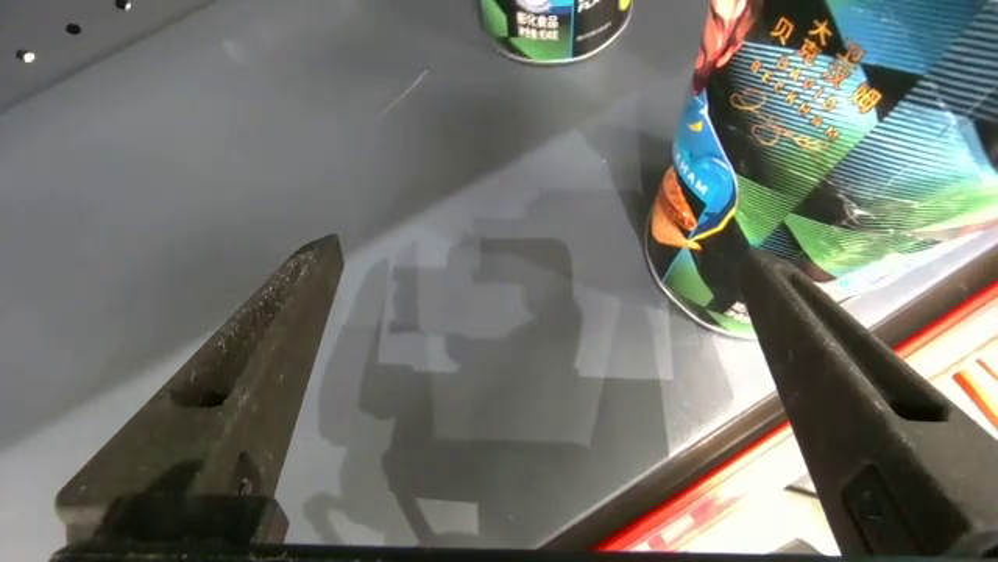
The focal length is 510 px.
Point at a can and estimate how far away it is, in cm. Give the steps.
Pixel: (549, 32)
Opposite edges: (487, 32), (621, 32)
Size in pixels = 621 - 487 = 134 px
Actual size ≈ 5.9 cm
Distance from the camera = focal length · actual size / size in pixels = 510 · 5.9 / 134 = 22.5 cm
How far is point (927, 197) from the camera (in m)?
0.090
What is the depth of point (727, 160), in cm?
11.4
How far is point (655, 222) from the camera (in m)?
0.170
